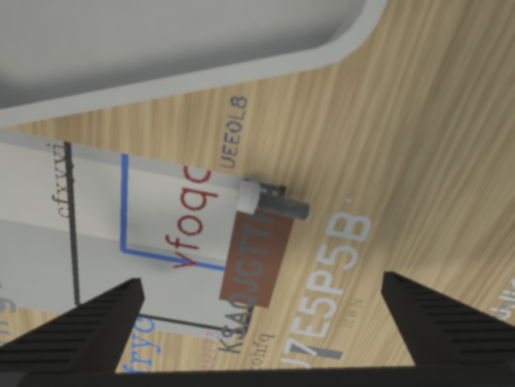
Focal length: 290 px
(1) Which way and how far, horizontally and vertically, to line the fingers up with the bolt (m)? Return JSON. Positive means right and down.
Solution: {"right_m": 0.003, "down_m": -0.039}
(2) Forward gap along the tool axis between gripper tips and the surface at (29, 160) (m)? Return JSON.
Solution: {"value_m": 0.013}
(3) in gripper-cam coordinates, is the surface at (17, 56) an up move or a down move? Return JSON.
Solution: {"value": "up"}
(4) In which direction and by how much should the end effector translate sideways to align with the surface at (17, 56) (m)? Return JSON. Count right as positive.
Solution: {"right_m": -0.087}
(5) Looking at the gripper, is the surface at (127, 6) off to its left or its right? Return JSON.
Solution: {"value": "left"}
